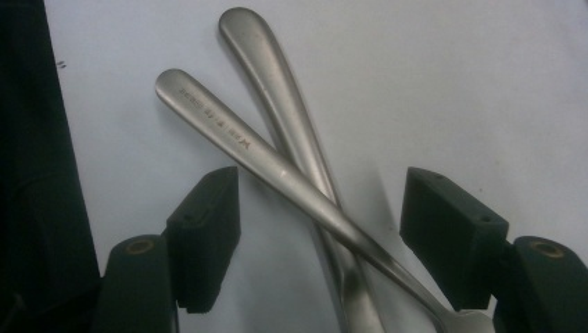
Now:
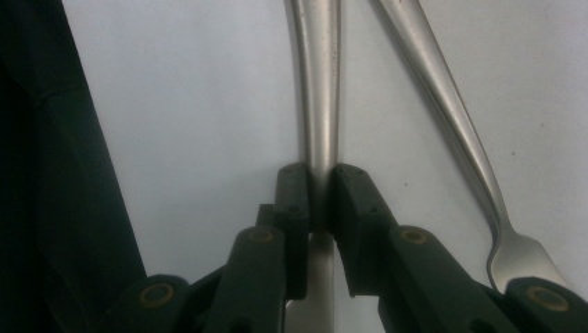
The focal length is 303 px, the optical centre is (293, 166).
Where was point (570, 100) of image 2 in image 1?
[513, 139]
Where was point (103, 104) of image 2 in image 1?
[88, 175]
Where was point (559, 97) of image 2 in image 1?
[503, 137]
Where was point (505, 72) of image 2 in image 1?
[454, 120]
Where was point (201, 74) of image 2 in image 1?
[187, 140]
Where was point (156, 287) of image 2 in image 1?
on the gripper
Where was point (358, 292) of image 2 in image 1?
on the gripper
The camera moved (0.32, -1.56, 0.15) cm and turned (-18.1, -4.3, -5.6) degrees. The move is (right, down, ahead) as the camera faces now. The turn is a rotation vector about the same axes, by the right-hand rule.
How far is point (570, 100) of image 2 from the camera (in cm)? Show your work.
Match in image 1: (513, 139)
Lens distortion: small
Without the rotation = (513, 139) rotated by (18.1, 4.3, 5.6) degrees = (575, 58)
Parallax in y = 58 - 100 = -42 px
Pixels from centre = 58 - 166 = -108 px
Depth = (focal length * move down - pixels from centre * move ahead) / parallax = (303 * (-1.56) - (-108) * 0.15) / (-42) = (-472.68 - (-16.2)) / (-42) = -456.48 / (-42) = 10.9 cm
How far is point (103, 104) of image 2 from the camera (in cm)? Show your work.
Match in image 1: (88, 175)
Lens distortion: small
Without the rotation = (88, 175) rotated by (18.1, 4.3, 5.6) degrees = (115, 59)
Parallax in y = 59 - 104 = -45 px
Pixels from centre = 59 - 166 = -107 px
Depth = (focal length * move down - pixels from centre * move ahead) / parallax = (303 * (-1.56) - (-107) * 0.15) / (-45) = (-472.68 - (-16.05)) / (-45) = -456.63 / (-45) = 10.1 cm
